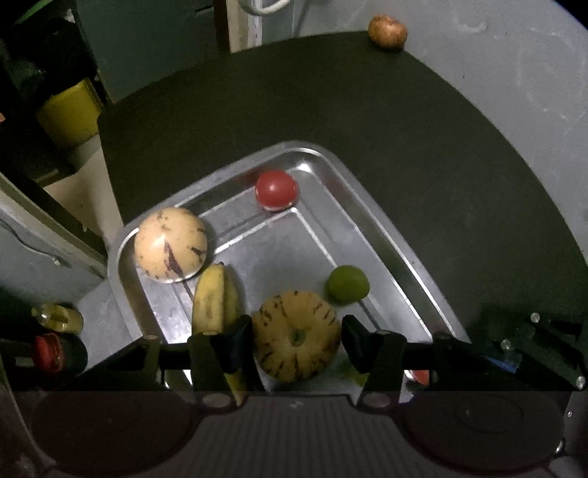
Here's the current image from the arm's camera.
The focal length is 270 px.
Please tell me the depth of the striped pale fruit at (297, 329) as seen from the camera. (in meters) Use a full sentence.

The depth of the striped pale fruit at (297, 329) is 0.128 m.

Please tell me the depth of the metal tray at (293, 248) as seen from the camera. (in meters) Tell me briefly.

The depth of the metal tray at (293, 248) is 0.203 m.

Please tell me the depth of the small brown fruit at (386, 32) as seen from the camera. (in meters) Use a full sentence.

The depth of the small brown fruit at (386, 32) is 0.297 m.

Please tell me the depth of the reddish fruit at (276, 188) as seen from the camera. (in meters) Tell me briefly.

The depth of the reddish fruit at (276, 188) is 0.189 m.

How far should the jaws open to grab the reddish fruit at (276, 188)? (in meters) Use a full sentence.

The breadth of the reddish fruit at (276, 188) is about 0.031 m.

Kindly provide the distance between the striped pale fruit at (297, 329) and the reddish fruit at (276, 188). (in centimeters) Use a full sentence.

A straight line from the striped pale fruit at (297, 329) to the reddish fruit at (276, 188) would be 10.3 cm long.

